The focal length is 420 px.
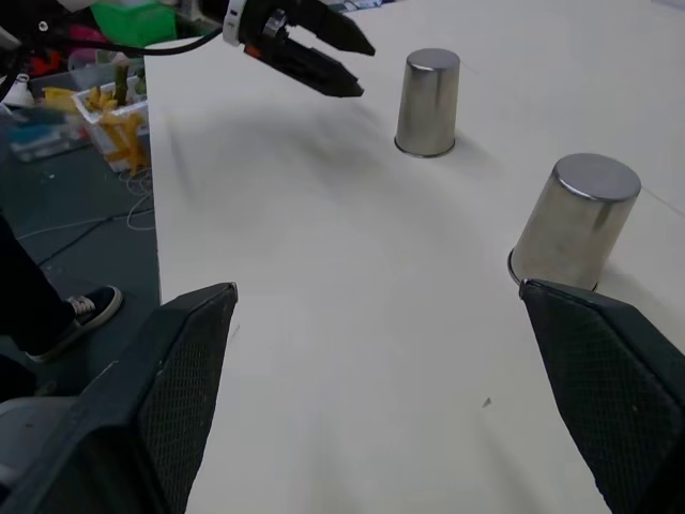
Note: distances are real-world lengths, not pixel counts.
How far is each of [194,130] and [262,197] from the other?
0.471 feet

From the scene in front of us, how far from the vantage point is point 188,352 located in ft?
0.237

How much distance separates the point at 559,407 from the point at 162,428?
0.076m

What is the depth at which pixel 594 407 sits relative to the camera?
74 mm

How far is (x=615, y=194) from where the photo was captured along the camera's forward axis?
0.220m

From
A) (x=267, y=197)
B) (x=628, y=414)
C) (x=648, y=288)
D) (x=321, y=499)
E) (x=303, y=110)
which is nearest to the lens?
(x=628, y=414)

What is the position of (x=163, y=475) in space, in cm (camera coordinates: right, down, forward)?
(-2.6, 3.3, 6.2)

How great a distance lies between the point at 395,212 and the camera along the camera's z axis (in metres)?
0.335

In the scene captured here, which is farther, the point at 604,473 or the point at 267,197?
the point at 267,197

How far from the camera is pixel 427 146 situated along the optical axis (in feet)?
1.253

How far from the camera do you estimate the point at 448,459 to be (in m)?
0.200

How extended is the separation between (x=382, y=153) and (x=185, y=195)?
0.180 meters

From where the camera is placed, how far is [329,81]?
313 millimetres

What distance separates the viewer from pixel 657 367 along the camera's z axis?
63 mm

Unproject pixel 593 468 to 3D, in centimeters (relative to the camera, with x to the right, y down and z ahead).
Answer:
(4.6, 3.8, 7.4)

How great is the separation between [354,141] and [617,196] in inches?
9.49

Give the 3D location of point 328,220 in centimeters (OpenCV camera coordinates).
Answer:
(-0.7, -2.9, 33.1)

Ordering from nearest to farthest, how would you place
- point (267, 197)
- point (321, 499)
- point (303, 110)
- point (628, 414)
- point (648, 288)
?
point (628, 414)
point (321, 499)
point (648, 288)
point (267, 197)
point (303, 110)

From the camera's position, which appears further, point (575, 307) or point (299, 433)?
point (299, 433)

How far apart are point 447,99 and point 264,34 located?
0.159m

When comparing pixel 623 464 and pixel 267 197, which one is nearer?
pixel 623 464

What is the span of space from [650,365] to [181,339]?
0.241ft

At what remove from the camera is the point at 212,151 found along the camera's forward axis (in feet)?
1.333
